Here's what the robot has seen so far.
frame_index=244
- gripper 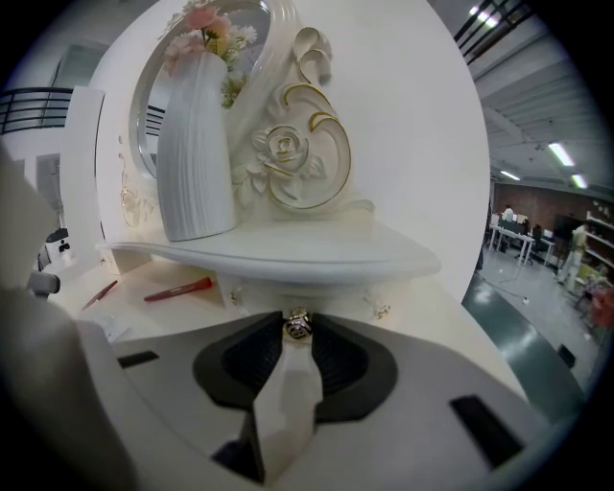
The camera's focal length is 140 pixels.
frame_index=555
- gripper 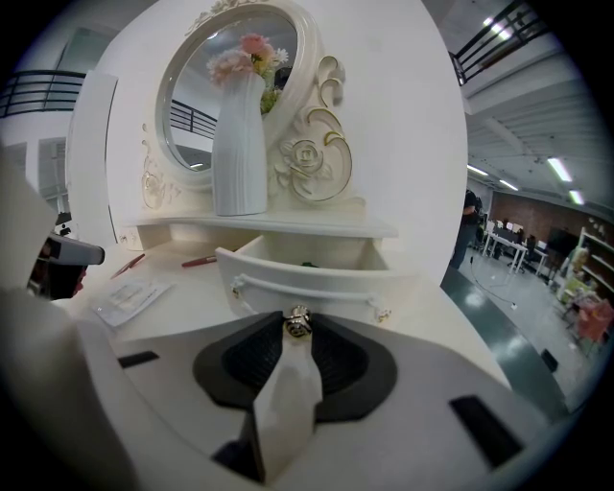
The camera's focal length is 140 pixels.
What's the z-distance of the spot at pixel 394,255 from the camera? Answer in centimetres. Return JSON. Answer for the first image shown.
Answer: {"estimate_cm": 8.1}
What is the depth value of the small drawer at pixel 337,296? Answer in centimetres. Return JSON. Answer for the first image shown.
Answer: {"estimate_cm": 10.3}
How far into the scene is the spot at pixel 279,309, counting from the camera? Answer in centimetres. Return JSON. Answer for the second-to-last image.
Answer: {"estimate_cm": 11.3}
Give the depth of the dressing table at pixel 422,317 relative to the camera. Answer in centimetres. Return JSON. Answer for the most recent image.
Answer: {"estimate_cm": 13.8}
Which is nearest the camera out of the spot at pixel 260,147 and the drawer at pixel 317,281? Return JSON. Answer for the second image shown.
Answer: {"estimate": "drawer at pixel 317,281"}
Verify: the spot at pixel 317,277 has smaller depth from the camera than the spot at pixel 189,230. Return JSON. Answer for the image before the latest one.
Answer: {"estimate": true}
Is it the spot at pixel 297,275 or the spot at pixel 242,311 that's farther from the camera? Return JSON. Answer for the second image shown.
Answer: {"estimate": "spot at pixel 242,311"}
